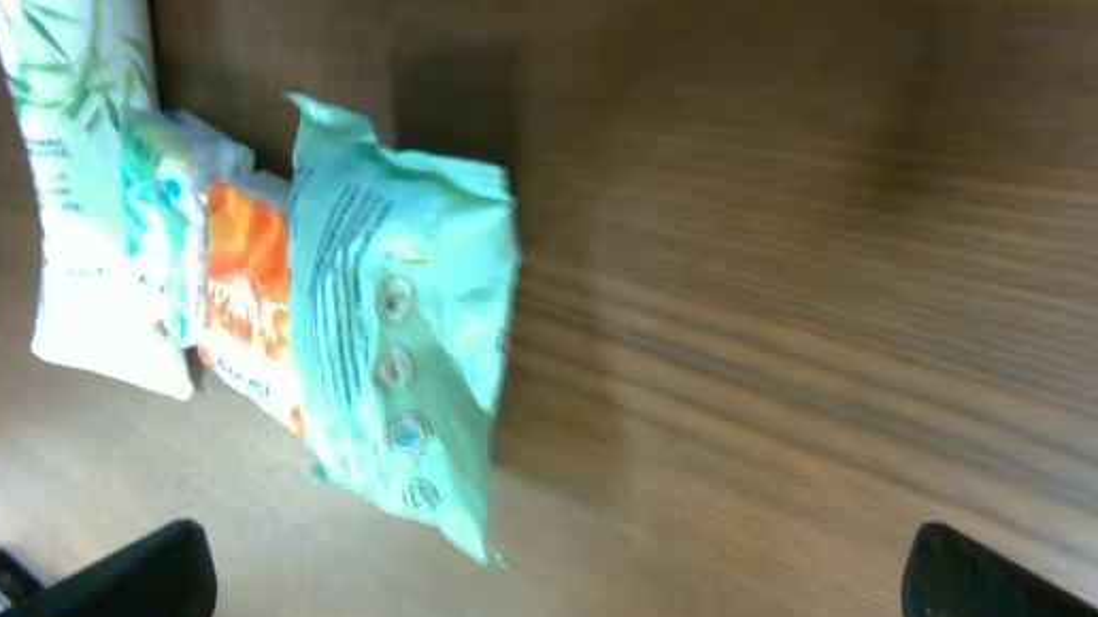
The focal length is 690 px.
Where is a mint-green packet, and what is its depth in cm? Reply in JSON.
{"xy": [407, 256], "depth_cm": 16.3}
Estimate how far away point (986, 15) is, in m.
0.122
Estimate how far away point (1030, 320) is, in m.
0.130
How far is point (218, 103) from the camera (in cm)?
25.5
